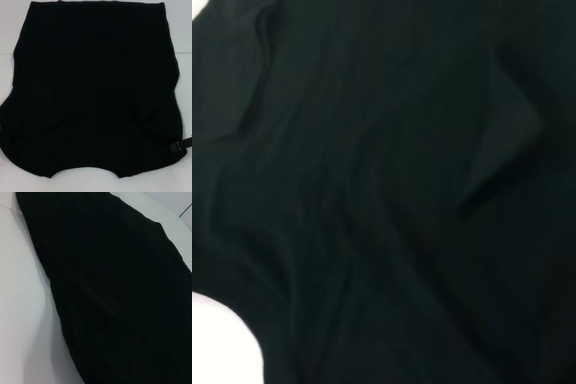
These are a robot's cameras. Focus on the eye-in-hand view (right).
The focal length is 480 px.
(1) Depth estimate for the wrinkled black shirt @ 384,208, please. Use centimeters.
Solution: 29.1 cm.
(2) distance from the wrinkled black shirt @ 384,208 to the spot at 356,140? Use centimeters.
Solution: Best guess: 5.6 cm.
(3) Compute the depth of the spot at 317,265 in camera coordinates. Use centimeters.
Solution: Approximately 30.6 cm.
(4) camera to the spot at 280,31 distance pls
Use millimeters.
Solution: Estimated at 409 mm.
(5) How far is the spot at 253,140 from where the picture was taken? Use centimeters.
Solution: The spot at 253,140 sits about 39.0 cm away.
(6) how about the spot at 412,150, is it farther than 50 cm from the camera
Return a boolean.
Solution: False
